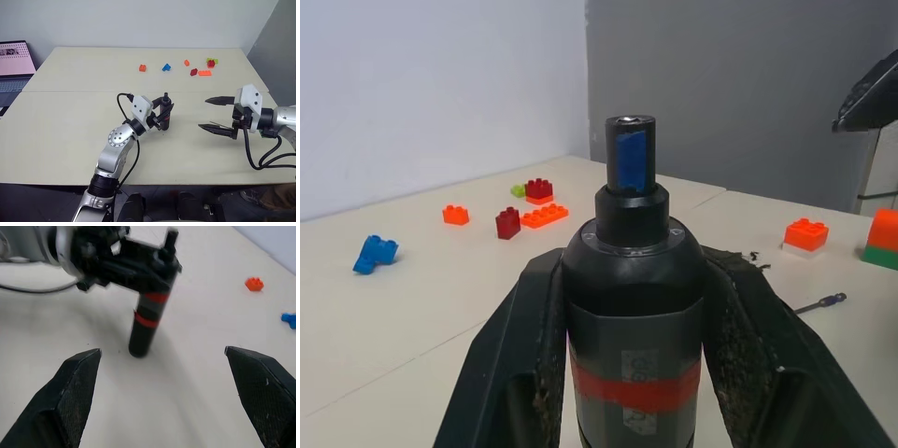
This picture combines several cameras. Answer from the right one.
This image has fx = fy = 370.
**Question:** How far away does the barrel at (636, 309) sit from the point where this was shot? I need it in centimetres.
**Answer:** 7.4 cm

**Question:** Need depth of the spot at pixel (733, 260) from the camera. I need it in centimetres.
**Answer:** 8.0 cm

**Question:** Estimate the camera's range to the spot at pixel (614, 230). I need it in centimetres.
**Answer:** 7.7 cm

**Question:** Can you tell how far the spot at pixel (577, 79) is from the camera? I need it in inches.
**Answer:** 35.4 in

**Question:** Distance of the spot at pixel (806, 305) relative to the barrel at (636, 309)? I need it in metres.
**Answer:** 0.319 m

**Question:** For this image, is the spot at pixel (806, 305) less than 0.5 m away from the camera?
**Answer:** yes

